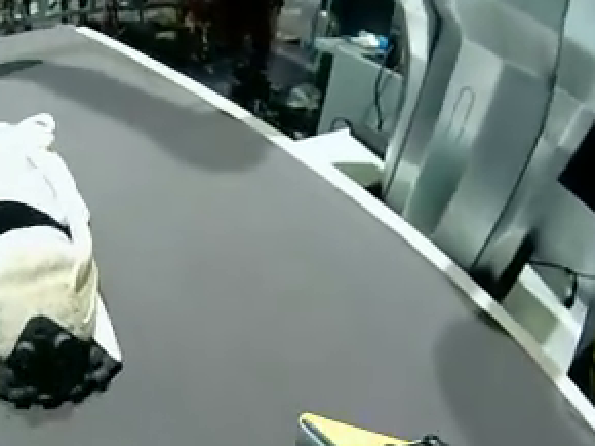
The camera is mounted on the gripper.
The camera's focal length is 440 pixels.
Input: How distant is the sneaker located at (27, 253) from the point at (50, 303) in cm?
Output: 2.8 cm.
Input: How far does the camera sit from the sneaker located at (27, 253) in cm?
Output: 16.9 cm.
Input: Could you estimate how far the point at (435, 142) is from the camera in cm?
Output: 69.4 cm.
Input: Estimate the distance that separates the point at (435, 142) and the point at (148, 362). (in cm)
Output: 58.7 cm.
